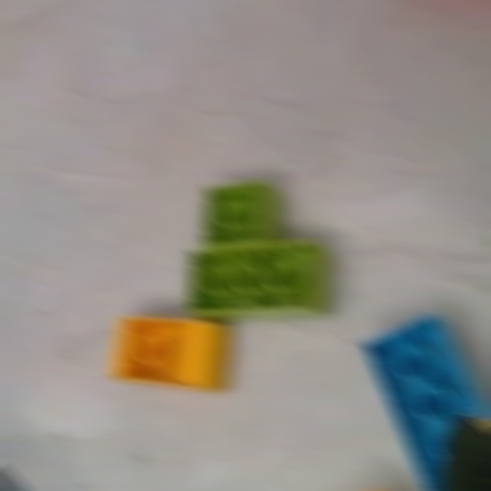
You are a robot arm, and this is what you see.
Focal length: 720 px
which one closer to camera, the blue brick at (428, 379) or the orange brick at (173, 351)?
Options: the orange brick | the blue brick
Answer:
the blue brick
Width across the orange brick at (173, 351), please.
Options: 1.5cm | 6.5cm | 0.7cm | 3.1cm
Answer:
3.1cm
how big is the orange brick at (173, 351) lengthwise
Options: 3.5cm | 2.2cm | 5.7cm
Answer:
5.7cm
